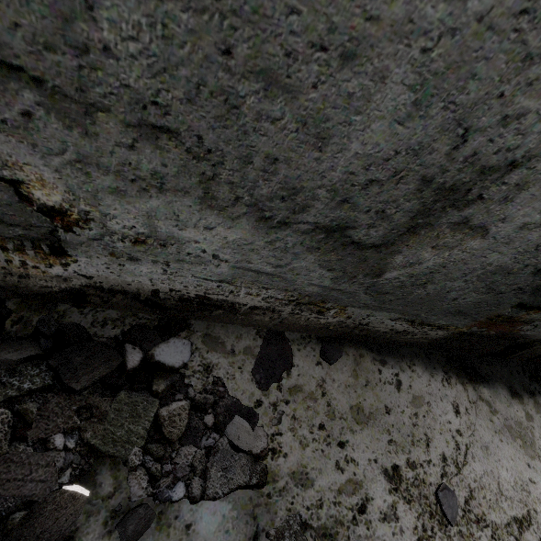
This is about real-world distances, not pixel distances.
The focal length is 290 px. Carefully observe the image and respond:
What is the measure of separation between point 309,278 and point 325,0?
1.14 m

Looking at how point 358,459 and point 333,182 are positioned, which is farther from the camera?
point 358,459

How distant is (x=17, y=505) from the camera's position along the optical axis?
3.62 ft

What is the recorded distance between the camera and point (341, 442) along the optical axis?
1.83 metres

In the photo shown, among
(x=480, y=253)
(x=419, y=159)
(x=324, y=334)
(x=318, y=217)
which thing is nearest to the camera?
(x=419, y=159)

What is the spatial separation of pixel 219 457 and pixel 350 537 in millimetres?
804

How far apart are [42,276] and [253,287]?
3.51 ft

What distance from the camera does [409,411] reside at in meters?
2.15

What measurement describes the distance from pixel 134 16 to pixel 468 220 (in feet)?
4.57

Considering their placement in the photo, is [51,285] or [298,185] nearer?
[298,185]

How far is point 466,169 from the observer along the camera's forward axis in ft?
3.55

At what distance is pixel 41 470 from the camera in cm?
115

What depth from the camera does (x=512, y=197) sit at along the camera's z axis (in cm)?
120

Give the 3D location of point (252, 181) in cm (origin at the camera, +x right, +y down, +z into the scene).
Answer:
(-7, -33, 107)

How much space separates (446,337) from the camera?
2389 mm

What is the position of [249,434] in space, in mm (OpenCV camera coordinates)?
(-118, 907, 1628)

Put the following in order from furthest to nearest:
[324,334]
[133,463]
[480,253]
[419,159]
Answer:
1. [324,334]
2. [480,253]
3. [133,463]
4. [419,159]

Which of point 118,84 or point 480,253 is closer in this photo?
point 118,84

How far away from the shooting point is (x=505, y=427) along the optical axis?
2400 millimetres

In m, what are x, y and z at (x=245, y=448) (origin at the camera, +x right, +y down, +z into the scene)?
(-0.14, 0.96, 1.59)

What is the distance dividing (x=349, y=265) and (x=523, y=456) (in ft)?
7.33

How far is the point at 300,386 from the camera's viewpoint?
1.94m

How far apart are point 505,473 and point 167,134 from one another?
9.88ft
